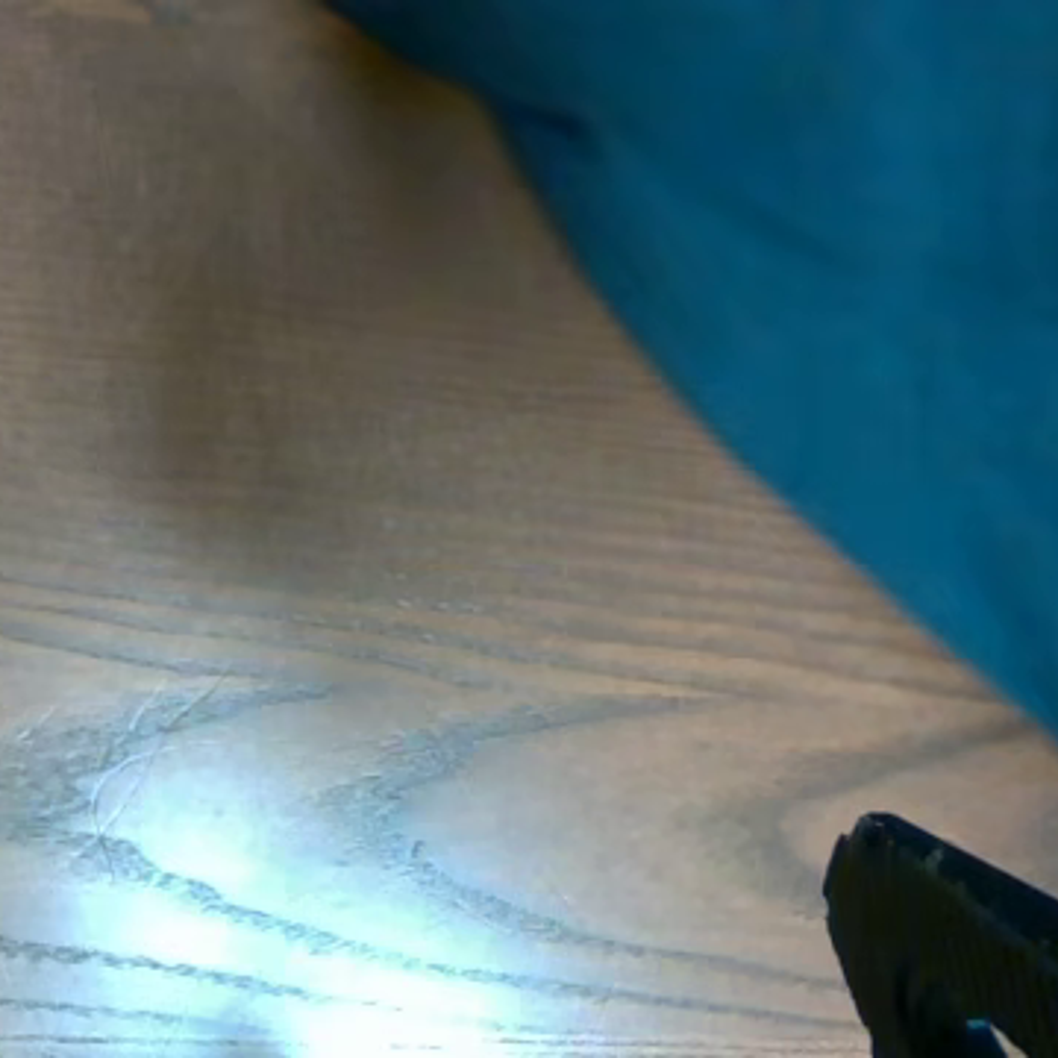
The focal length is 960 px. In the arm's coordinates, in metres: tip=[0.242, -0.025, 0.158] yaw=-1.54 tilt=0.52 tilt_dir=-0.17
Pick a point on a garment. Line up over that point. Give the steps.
Garment: pixel (938, 216)
Spot straight below the gripper: (311, 685)
Offset right in the picture ≈ 0.187 m
Offset up in the picture ≈ 0.141 m
Picture right, in the arm's axes = (cos(yaw), sin(yaw)) = (cos(-1.54), sin(-1.54)) = (0.031, -1.000)
Picture up, in the arm's axes = (-sin(yaw), cos(yaw)) = (1.000, 0.031)
Move = offset right × picture right + offset up × picture up = 0.187 × (0.031, -1.000) + 0.141 × (1.000, 0.031) = (0.147, -0.183) m
New position = tip + move = (0.242, -0.025) + (0.147, -0.183) = (0.389, -0.208) m
Length of the move = √(0.147² + (-0.183)²) = 0.235 m
Lined up before the move (within 0.02 m)? 0.235 ≥ 0.02, so no
